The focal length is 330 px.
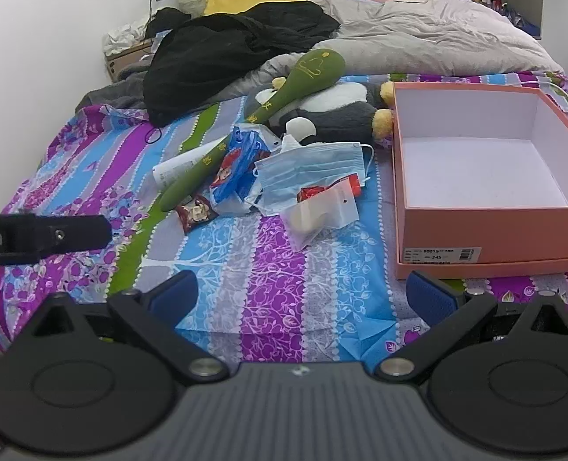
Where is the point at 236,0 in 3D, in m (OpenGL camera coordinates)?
(-0.302, 1.327, -1.549)

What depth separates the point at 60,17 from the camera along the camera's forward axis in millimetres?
1185

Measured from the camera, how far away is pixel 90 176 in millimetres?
705

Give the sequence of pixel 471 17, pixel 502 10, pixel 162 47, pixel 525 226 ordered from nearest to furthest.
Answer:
pixel 525 226, pixel 162 47, pixel 471 17, pixel 502 10

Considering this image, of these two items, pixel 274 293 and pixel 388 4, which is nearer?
pixel 274 293

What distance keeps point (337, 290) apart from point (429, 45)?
0.716 metres

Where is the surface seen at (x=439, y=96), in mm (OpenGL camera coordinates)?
(284, 241, -512)

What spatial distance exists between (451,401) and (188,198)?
0.575 meters

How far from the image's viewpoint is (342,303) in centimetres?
38.5

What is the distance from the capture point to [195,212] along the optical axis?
516 mm

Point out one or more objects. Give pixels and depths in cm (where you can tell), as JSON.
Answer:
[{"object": "green plush mallet", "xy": [280, 99], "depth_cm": 56.7}, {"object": "small red snack packet", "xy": [194, 211], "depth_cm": 51.8}, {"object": "clear bag", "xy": [319, 216]}, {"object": "grey-and-white plush penguin", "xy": [333, 110], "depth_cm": 53.1}, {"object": "blue tissue pack", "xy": [236, 165], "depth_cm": 50.2}]

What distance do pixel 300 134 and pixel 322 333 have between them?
1.054 feet

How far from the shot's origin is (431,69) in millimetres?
700

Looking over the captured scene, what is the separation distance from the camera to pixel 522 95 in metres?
0.453

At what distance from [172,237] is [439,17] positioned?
1204 millimetres

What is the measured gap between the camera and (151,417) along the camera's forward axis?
4.5 centimetres

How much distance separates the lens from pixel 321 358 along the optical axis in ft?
1.163

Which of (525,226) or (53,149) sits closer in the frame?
(525,226)
